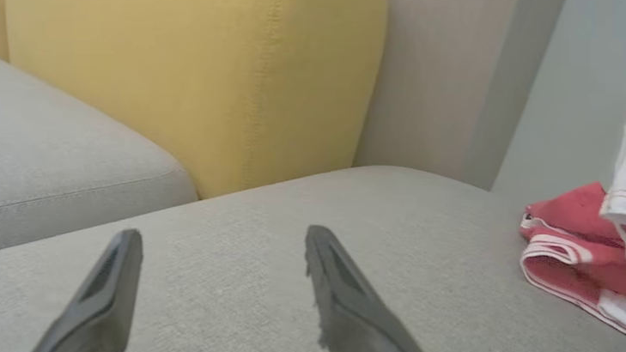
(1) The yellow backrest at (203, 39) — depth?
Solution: 608 millimetres
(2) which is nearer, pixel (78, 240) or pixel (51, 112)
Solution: Pixel (78, 240)
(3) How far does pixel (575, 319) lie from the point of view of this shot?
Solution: 335 millimetres
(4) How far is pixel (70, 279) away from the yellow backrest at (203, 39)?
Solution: 453 millimetres
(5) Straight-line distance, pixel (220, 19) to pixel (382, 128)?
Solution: 366 millimetres
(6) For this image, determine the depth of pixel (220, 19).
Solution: 585 millimetres
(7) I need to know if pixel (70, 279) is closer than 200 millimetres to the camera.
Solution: No
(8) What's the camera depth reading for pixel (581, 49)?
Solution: 842 millimetres
